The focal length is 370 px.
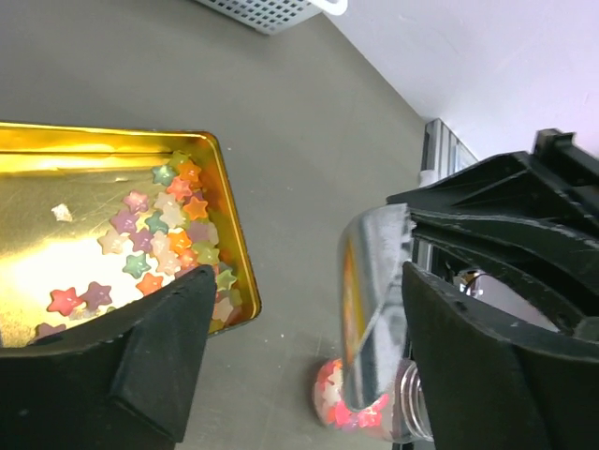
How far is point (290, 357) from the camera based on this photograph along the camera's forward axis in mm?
377

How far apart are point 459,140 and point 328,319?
1.882 ft

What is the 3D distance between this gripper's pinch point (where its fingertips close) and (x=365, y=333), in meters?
0.04

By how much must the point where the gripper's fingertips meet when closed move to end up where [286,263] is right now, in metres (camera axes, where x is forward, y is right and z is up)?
(0.259, -0.020, -0.023)

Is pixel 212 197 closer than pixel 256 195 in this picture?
Yes

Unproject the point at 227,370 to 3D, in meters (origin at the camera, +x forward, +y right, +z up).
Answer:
(0.330, -0.069, -0.131)

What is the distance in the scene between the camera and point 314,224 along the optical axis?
0.45 m

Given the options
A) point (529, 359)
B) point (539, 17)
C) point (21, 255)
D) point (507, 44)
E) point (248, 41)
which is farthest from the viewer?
point (507, 44)

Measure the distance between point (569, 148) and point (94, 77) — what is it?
0.37m

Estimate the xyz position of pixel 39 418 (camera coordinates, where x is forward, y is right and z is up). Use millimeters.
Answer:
(57, -42, -30)

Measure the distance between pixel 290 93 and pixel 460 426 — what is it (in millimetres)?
464

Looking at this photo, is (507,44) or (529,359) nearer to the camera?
(529,359)

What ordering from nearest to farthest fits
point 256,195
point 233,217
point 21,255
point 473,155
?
1. point 21,255
2. point 233,217
3. point 256,195
4. point 473,155

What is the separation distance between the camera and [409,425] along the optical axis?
312mm

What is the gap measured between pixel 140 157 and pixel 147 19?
0.16 meters

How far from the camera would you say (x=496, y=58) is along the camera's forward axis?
636 mm

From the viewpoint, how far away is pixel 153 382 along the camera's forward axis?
0.09 m

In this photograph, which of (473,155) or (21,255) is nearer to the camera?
(21,255)

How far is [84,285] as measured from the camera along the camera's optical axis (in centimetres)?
27.0

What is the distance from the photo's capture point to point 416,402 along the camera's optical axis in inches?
12.64

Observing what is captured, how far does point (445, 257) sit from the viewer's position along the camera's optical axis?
1.927ft

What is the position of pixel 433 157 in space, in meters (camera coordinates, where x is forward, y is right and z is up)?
(0.710, 0.252, 0.131)

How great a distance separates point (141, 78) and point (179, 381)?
33.3cm

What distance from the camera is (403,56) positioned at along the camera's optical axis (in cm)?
67.0

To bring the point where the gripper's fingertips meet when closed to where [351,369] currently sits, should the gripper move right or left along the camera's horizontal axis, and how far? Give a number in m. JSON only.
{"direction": "right", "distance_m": 0.019}

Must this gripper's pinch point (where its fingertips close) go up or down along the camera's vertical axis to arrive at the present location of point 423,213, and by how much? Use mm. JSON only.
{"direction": "up", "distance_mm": 26}

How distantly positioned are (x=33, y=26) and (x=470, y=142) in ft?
2.53
